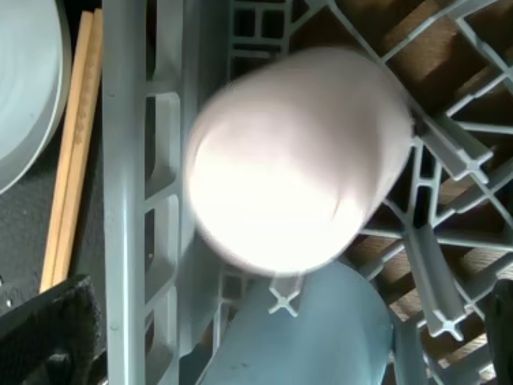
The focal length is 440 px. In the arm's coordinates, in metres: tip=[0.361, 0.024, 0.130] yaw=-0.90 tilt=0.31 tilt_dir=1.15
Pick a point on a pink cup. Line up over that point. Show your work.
Pink cup: pixel (296, 159)
Going straight down, the gripper lands at: (301, 244)
Gap right in the image ≈ -0.001 m
Gap up in the image ≈ 0.025 m
Image right, in the arm's axes = (cos(yaw), sin(yaw)) = (cos(-0.90), sin(-0.90)) = (0.622, -0.783)
Image up, in the arm's axes = (-sin(yaw), cos(yaw)) = (0.783, 0.622)
Move = gap right * image right + gap up * image up = -0.001 * (0.622, -0.783) + 0.025 * (0.783, 0.622) = (0.019, 0.016) m
Target = tip + move = (0.361, 0.024) + (0.019, 0.016) = (0.380, 0.040) m
Distance to move = sqrt(0.019^2 + 0.016^2) = 0.025 m
Lined up before the move (within 0.02 m)? 0.025 >= 0.02, so no
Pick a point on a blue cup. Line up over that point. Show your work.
Blue cup: pixel (318, 329)
Going straight down, the gripper lands at: (301, 244)
Gap right in the image ≈ 0.003 m
Gap up in the image ≈ -0.049 m
Image right, in the arm's axes = (cos(yaw), sin(yaw)) = (cos(-0.90), sin(-0.90)) = (0.622, -0.783)
Image up, in the arm's axes = (-sin(yaw), cos(yaw)) = (0.783, 0.622)
Move = gap right * image right + gap up * image up = 0.003 * (0.622, -0.783) + (-0.049) * (0.783, 0.622) = (-0.037, -0.033) m
Target = tip + move = (0.361, 0.024) + (-0.037, -0.033) = (0.324, -0.009) m
Distance to move = sqrt((-0.037)^2 + (-0.033)^2) = 0.050 m
Lined up before the move (within 0.02 m)? 0.050 >= 0.02, so no
